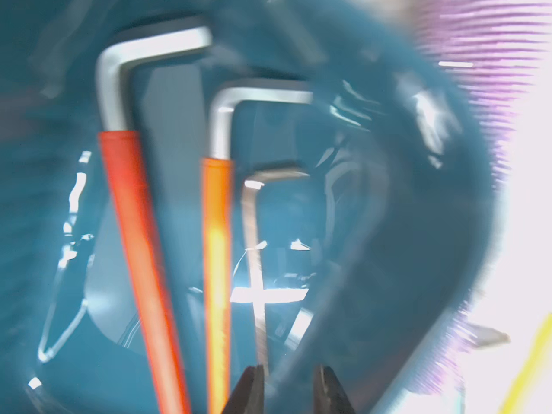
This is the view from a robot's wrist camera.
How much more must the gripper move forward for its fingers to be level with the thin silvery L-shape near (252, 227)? 2.5 in
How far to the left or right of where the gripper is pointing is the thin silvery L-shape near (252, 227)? 0.8 in left
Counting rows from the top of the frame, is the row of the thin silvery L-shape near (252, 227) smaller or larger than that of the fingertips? smaller
